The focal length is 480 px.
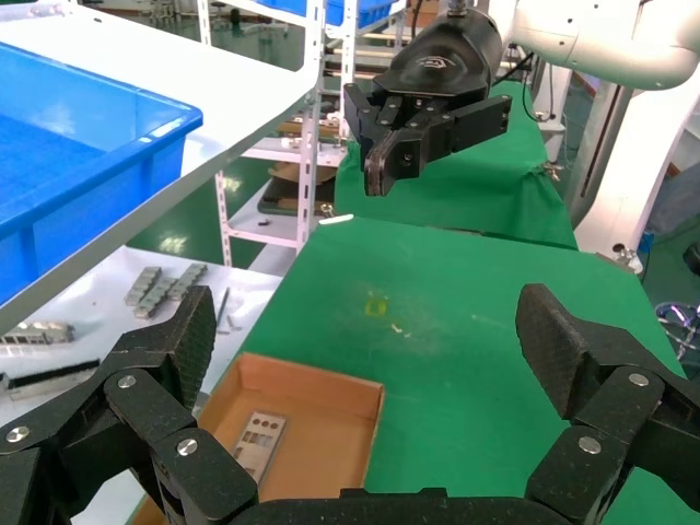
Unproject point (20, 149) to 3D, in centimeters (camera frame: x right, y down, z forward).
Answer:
(-30.3, -10.4, 42.3)

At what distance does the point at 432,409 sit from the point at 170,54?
0.67 metres

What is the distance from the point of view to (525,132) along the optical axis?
1.58 meters

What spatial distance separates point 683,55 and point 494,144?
0.97 m

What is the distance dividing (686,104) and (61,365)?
1.93 metres

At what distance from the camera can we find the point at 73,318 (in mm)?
840

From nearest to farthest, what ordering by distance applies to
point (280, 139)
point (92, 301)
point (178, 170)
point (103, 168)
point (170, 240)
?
point (103, 168) < point (178, 170) < point (92, 301) < point (280, 139) < point (170, 240)

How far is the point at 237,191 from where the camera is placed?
2.48 metres

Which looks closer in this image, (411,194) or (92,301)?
(92,301)

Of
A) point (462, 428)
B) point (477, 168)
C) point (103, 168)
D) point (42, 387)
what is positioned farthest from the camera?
point (477, 168)

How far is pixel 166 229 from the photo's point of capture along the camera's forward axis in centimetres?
221.7

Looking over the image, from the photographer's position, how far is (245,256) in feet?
7.08

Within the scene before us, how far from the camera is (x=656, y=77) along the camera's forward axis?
1.767 ft

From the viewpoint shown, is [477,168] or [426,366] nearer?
[426,366]

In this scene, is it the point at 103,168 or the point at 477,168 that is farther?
the point at 477,168

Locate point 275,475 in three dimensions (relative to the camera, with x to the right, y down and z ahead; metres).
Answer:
(-0.079, 0.225, 0.497)

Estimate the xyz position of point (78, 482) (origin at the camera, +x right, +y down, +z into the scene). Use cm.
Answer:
(-5.8, 4.7, 9.7)

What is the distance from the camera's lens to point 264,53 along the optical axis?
5.18 metres

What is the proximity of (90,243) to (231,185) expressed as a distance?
89.94 inches

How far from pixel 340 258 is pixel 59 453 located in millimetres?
774

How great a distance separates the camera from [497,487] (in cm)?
51.5

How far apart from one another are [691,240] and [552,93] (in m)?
1.24

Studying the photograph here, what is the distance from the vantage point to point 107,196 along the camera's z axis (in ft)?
1.12
